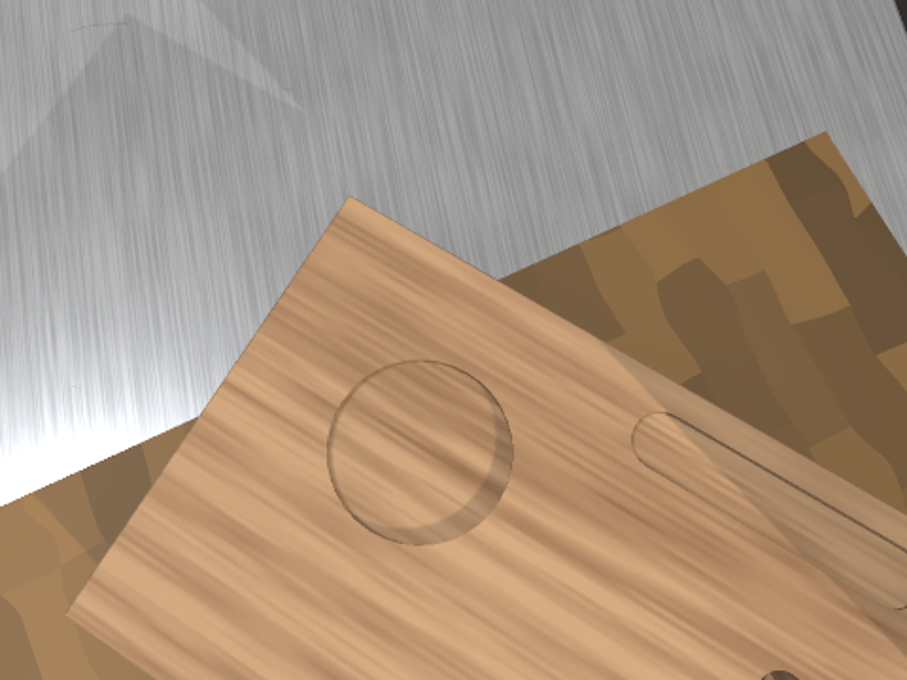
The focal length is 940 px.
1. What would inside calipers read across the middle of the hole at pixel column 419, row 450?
About 49 millimetres.
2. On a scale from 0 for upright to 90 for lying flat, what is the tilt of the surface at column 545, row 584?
About 90°.
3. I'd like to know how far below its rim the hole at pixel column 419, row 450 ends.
About 3 millimetres.
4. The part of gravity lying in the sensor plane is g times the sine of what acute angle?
About 14°.
